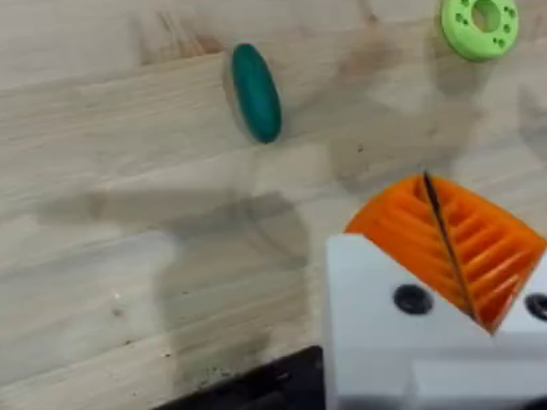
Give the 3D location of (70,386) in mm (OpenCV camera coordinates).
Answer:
(-162, 145, 406)

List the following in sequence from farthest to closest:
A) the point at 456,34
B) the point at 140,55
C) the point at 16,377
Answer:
the point at 456,34, the point at 140,55, the point at 16,377

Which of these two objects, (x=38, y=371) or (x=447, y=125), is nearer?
(x=38, y=371)

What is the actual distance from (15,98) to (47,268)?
14.4 centimetres

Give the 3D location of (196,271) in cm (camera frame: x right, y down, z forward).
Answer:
(-6.8, 5.9, 44.6)

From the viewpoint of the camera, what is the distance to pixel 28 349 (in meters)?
0.401

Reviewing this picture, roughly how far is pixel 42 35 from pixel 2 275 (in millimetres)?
203

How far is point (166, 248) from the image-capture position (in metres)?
0.441

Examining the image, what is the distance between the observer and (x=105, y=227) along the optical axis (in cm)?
42.9

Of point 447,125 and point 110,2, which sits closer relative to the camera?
point 110,2

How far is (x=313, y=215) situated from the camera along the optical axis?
478 mm

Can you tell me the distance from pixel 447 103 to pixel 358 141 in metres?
0.116

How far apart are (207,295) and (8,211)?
0.576ft

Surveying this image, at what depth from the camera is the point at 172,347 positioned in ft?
1.419

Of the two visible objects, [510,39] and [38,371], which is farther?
[510,39]

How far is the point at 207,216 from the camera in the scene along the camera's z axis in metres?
0.453

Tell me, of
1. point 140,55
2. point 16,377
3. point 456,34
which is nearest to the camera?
point 16,377

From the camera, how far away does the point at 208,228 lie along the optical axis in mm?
453

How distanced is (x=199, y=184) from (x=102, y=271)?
111 millimetres

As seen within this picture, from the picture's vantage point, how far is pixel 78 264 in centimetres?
42.1

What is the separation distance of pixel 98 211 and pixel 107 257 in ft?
0.134

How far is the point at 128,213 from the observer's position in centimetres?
43.5

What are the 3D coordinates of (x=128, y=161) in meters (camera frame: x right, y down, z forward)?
(-0.127, -0.038, 0.439)
